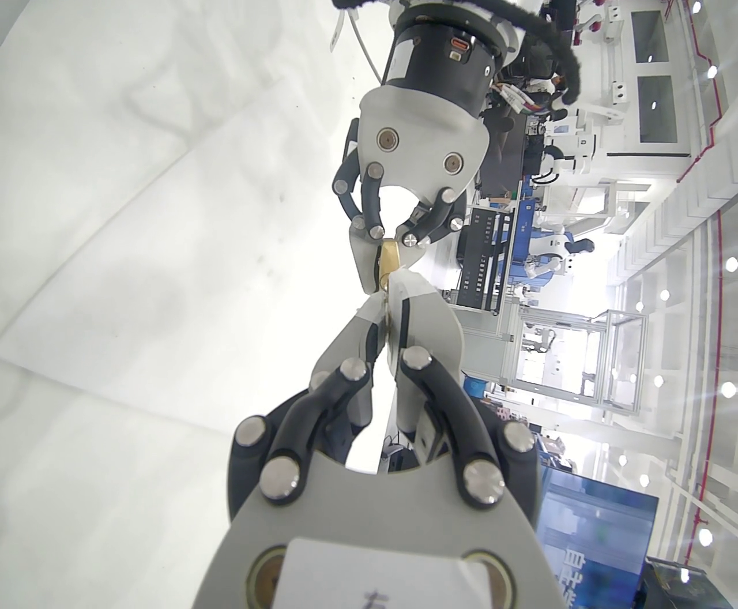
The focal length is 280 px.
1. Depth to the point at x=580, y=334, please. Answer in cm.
294.3
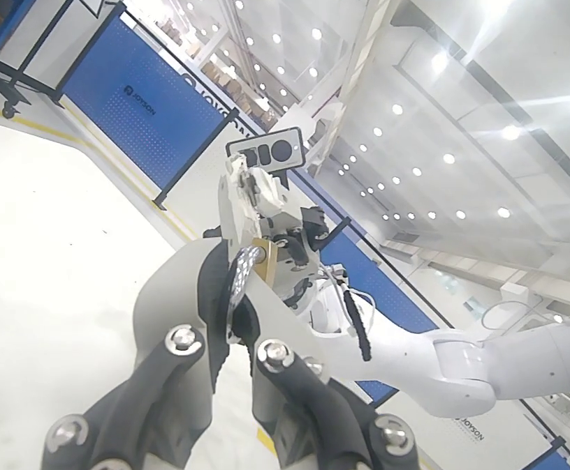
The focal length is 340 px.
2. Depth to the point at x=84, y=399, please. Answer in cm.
23.8
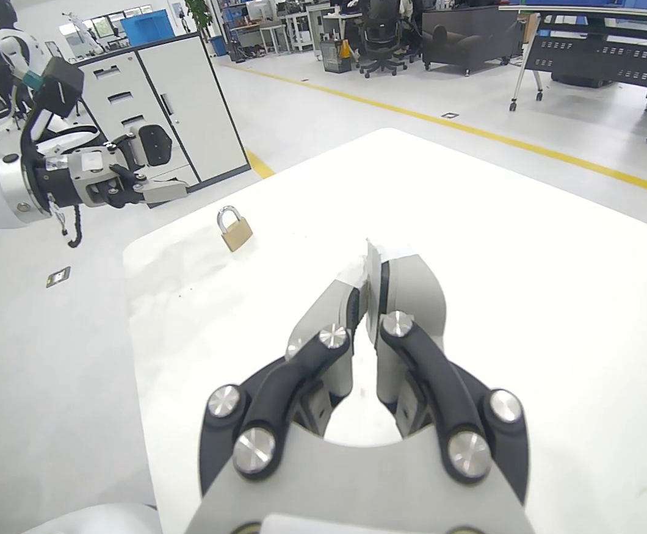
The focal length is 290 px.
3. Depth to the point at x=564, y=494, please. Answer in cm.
18.0
